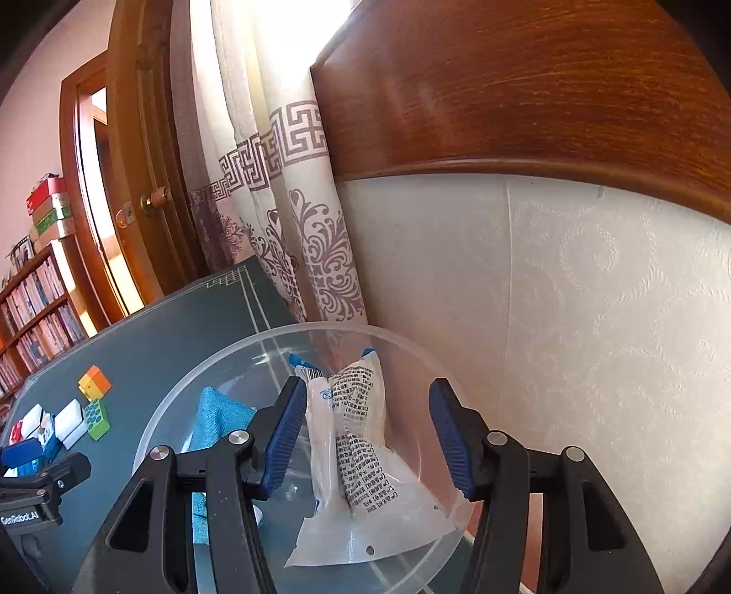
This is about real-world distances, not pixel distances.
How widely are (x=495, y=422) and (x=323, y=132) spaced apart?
0.808 feet

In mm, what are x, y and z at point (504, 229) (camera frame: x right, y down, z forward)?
(59, -34, 106)

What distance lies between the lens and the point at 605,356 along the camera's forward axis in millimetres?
76

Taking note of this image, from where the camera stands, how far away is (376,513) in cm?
9.6

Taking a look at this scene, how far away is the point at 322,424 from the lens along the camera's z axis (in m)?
0.136

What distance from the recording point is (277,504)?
5.32 inches

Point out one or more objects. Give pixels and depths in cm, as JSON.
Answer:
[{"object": "packet", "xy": [361, 439], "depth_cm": 12.8}, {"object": "bowl", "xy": [402, 347], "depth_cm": 19.8}, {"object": "towel", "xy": [215, 421], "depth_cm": 14.3}]

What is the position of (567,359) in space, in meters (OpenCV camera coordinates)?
(0.086, 0.021, 0.096)

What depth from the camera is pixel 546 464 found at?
6.4 centimetres

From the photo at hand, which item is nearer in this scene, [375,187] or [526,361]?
[526,361]

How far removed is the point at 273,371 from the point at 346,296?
0.301ft

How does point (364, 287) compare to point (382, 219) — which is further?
point (364, 287)

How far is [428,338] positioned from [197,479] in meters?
0.176

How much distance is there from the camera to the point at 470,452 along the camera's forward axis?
0.072 metres

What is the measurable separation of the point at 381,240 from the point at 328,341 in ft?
0.300

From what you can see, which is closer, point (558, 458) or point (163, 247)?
point (558, 458)

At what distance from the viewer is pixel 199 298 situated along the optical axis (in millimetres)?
431

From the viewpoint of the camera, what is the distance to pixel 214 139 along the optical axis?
27.6cm
